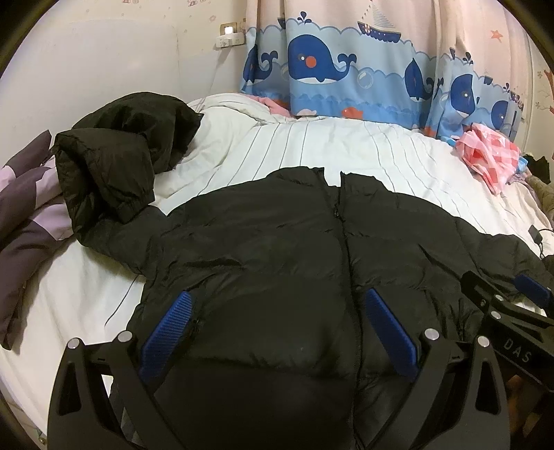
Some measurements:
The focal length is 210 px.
Give me the depth of the spot at pixel (228, 198).
approximately 33.6 cm
How far is the spot at pixel (191, 292) from me, looking through this camera?
approximately 18.6 cm
What is the depth value of the spot at pixel (357, 144)?
approximately 58.7 cm
camera to the spot at pixel (348, 377) longer than camera to the spot at pixel (439, 239)? Return a boolean.
false
Which is closest to the camera between the spot at pixel (186, 74) and the spot at pixel (347, 146)?
the spot at pixel (347, 146)
